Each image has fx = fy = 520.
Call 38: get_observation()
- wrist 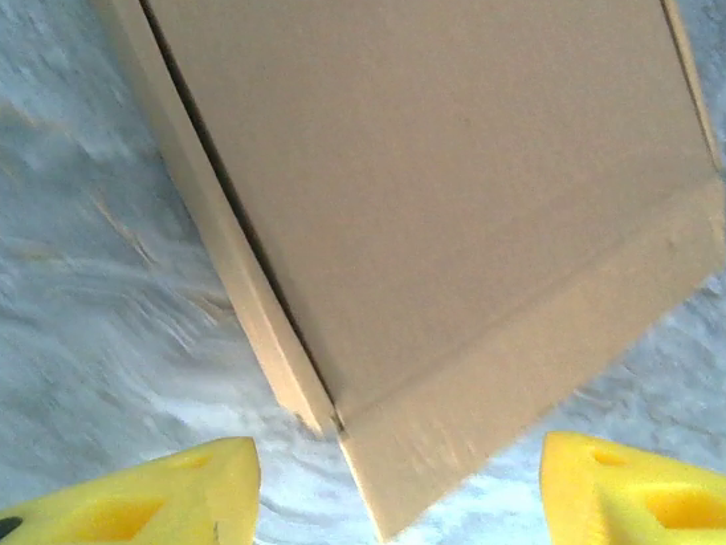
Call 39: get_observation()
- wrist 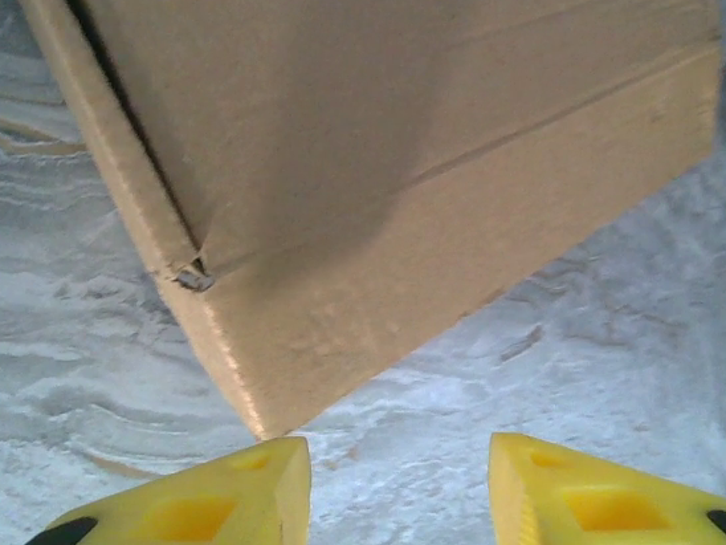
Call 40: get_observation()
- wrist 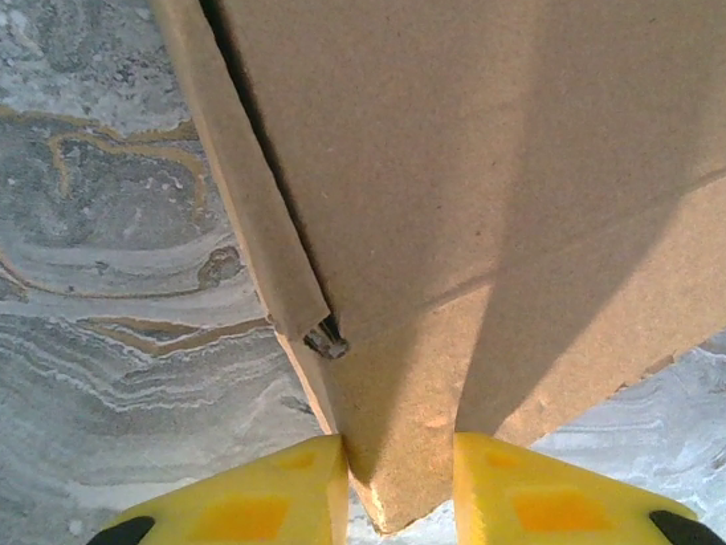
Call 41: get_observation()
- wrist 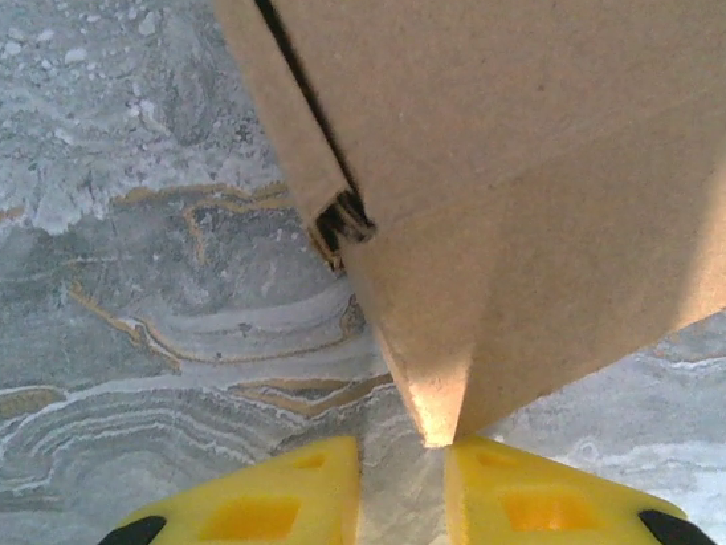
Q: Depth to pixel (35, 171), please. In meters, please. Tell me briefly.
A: The camera's distance to pixel (35, 171) comes out to 0.104 m.
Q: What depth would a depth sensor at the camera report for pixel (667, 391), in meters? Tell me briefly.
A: From the lens, pixel (667, 391) is about 0.097 m away.
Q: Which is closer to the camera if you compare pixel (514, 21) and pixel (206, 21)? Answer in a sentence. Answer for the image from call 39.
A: Between pixel (514, 21) and pixel (206, 21), the one closer to the camera is pixel (206, 21).
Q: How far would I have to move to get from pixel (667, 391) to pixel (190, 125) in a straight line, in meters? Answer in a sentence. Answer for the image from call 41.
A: A string stretched from pixel (667, 391) to pixel (190, 125) would measure 0.108 m.
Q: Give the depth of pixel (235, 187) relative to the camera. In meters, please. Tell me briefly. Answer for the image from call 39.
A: The camera sees pixel (235, 187) at a depth of 0.098 m.
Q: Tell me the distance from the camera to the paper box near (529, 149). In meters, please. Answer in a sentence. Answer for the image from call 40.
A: Measured from the camera, the paper box near (529, 149) is 0.095 m away.
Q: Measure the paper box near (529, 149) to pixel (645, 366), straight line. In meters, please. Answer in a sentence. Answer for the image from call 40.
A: The distance separating the paper box near (529, 149) and pixel (645, 366) is roughly 0.056 m.
